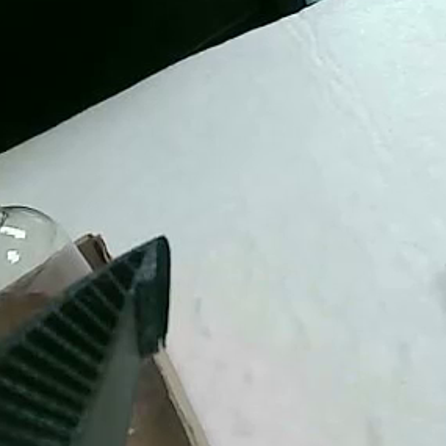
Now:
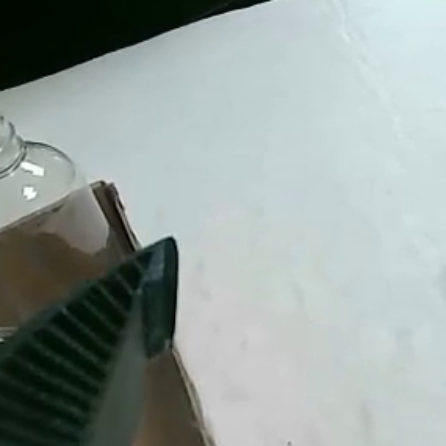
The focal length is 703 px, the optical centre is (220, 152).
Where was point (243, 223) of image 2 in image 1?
[236, 256]
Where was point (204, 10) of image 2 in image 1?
[184, 51]
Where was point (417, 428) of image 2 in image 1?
[424, 439]
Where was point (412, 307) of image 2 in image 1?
[407, 319]
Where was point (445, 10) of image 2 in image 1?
[409, 22]
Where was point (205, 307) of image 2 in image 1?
[207, 345]
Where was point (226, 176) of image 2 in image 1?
[215, 212]
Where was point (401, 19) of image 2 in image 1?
[369, 36]
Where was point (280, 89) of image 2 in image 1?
[260, 120]
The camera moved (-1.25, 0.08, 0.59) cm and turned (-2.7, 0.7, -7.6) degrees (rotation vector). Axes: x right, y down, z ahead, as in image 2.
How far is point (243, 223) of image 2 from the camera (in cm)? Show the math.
Match in image 1: (236, 256)
Lens distortion: small
Without the rotation = (236, 256) rotated by (2.7, -0.7, 7.6) degrees = (216, 223)
Disparity in x = 216 - 243 = -27 px
Pixels from centre = 216 - 220 = -4 px
Depth = (focal length * move right - pixels from centre * move ahead) / disparity = (703 * (-1.25) - (-4) * 0.59) / (-27) = (-878.75 - (-2.36)) / (-27) = -876.39 / (-27) = 32.5 cm
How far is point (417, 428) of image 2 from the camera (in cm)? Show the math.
Match in image 1: (424, 439)
Lens distortion: small
Without the rotation = (424, 439) rotated by (2.7, -0.7, 7.6) degrees = (374, 423)
Disparity in x = 374 - 417 = -43 px
Pixels from centre = 374 - 220 = 154 px
Depth = (focal length * move right - pixels from centre * move ahead) / disparity = (703 * (-1.25) - 154 * 0.59) / (-43) = (-878.75 - 90.86) / (-43) = -969.61 / (-43) = 22.5 cm
